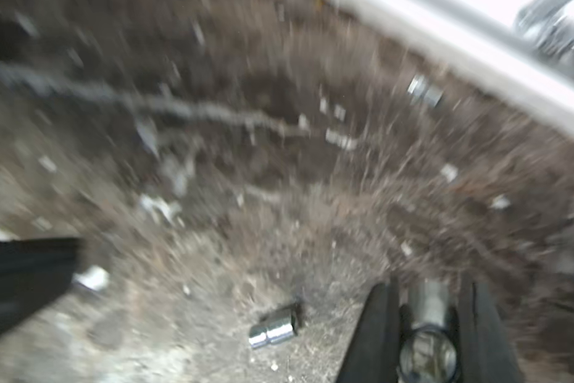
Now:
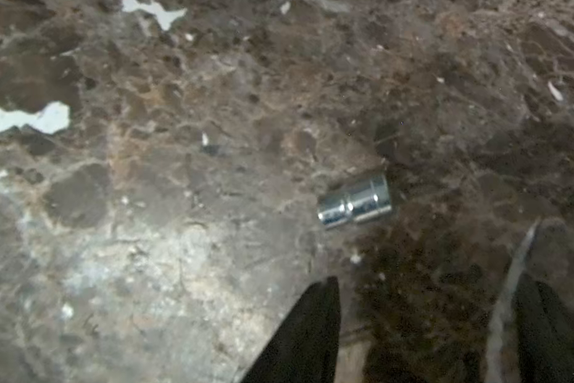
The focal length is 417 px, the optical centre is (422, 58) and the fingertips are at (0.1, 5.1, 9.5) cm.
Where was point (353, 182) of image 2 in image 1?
[274, 315]
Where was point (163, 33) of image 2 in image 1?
[165, 220]
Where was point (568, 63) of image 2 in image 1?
[415, 229]
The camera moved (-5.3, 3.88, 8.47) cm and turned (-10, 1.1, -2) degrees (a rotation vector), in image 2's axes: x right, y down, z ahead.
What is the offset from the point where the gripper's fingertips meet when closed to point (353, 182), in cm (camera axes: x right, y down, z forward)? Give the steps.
In image 1: (274, 315)
Lens distortion: small
Without the rotation = (274, 315) rotated by (10, -1.1, 2) degrees = (271, 220)
Parallax in x = 271 - 353 = -82 px
Pixels from centre = 271 - 422 = -151 px
Depth = (focal length * move right - pixels from centre * move ahead) / parallax = (417 * (-5.3) - (-151) * 8.47) / (-82) = (-2210.1 - (-1278.97)) / (-82) = -931.13 / (-82) = 11.4 cm
Right of the camera ~ -1.9 cm
Down from the camera ~ 3.1 cm
From the fingertips = (right, down, depth) - fingertips = (-1.9, 3.1, 11.4) - (0.1, 5.1, 9.5) = (-2.0, -2.0, 1.9) cm
Would closing now pinch that exact spot? no
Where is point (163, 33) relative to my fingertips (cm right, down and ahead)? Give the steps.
In image 1: (165, 220)
Lens distortion: small, but non-square pixels can throw off triangulation
Depth ~ 12.0 cm
Right of the camera = (x - centre x) * depth / focal length = (163 - 422) * 12.0 / 417 = -7.5 cm
Down from the camera = (y - centre y) * depth / focal length = (33 - 58) * 12.0 / 417 = -0.7 cm
From the fingertips = (right, down, depth) - fingertips = (-7.5, -0.7, 12.0) - (0.1, 5.1, 9.5) = (-7.6, -5.8, 2.5) cm
Would closing now pinch that exact spot? no
